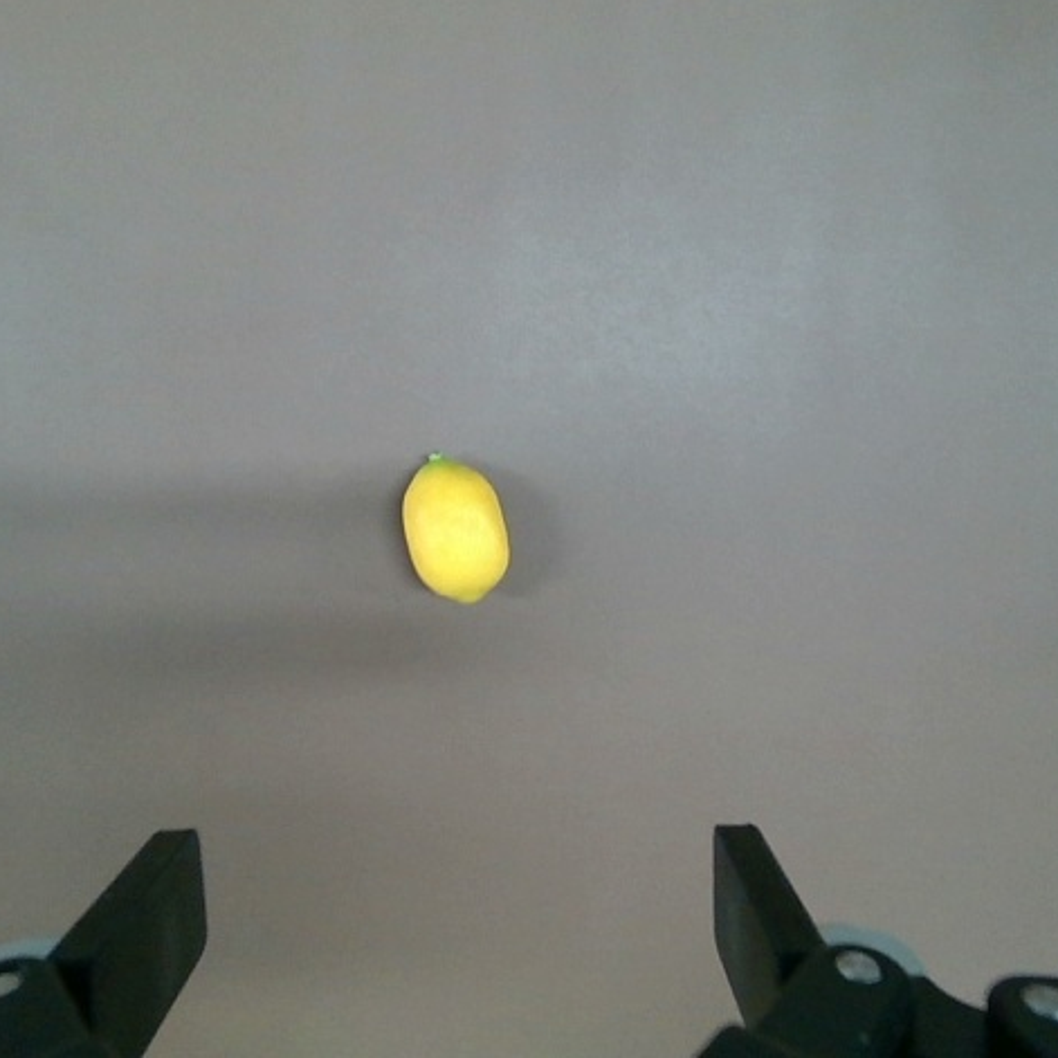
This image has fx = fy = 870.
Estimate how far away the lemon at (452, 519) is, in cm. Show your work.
Physical size ≈ 9.3 cm
Endpoints: (436, 454), (473, 602)
Apparent size = sqrt((473 - 436)^2 + (602 - 454)^2) = 153 px
Distance from the camera = focal length * physical size / apparent size = 870 * 9.3 / 153 = 52.9 cm
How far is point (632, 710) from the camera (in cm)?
57.9
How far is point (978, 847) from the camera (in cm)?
59.5
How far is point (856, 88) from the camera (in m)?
0.520
